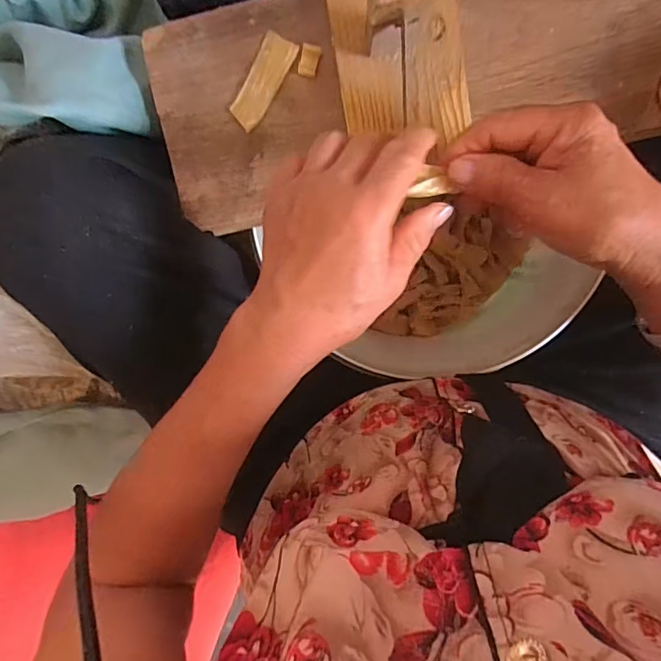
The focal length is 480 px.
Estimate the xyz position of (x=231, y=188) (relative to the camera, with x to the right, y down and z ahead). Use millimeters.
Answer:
(-80, -115, 386)

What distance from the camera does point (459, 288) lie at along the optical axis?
575mm

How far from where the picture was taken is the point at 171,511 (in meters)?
0.27

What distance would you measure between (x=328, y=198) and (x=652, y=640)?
0.23m

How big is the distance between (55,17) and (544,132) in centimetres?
53.3

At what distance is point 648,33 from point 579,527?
356mm

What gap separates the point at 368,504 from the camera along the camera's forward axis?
0.941ft

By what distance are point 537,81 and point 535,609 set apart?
1.149ft

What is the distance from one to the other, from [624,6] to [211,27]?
0.31m

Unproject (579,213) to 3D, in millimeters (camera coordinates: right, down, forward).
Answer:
(124, -58, 237)

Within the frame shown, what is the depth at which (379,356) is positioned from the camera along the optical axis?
485 millimetres

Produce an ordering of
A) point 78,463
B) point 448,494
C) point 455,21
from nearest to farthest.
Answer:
point 448,494, point 455,21, point 78,463

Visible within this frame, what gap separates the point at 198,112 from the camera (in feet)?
1.25

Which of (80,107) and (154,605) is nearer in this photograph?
(154,605)

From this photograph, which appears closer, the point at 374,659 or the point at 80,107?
the point at 374,659

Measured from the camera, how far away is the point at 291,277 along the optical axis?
0.25m

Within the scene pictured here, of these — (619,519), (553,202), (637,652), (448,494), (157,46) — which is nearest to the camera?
(637,652)

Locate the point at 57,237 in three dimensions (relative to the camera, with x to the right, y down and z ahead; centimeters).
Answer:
(-18.2, -6.2, 31.8)

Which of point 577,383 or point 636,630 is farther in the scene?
point 577,383

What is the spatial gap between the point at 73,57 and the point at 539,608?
473 millimetres

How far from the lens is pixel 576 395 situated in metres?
0.41

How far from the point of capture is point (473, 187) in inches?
10.62

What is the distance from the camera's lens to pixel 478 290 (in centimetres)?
58.0
